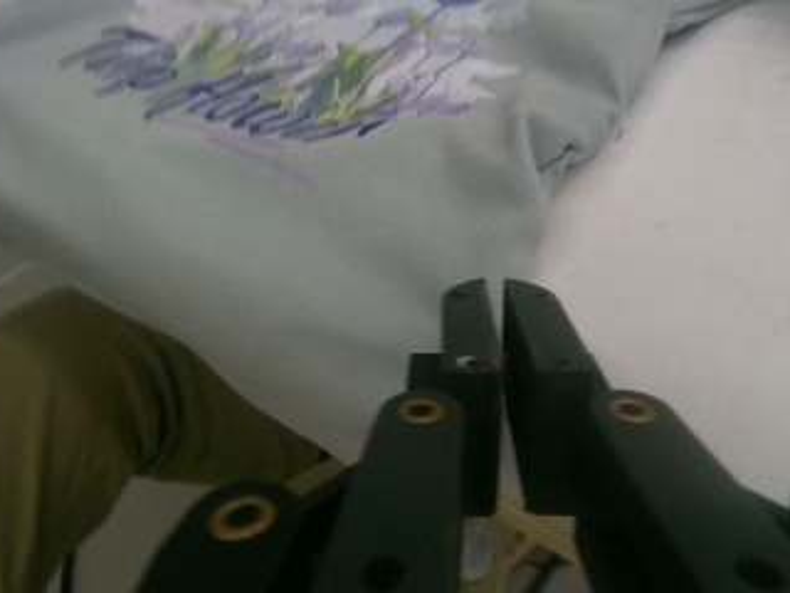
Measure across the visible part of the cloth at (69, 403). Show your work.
True size ≈ 14.8 cm
Edges: (26, 308), (113, 501)
Apparent size = √((113 - 26)² + (501 - 308)²) = 212 px
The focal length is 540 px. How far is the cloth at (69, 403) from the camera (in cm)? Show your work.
Distance from the camera = focal length × true size / apparent size = 540 × 14.8 / 212 = 37.7 cm
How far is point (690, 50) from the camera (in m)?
0.17
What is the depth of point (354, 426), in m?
0.11
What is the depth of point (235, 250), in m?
0.14
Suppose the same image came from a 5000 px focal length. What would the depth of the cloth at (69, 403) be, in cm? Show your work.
Distance from the camera = focal length × true size / apparent size = 5000 × 14.8 / 212 = 349.1 cm
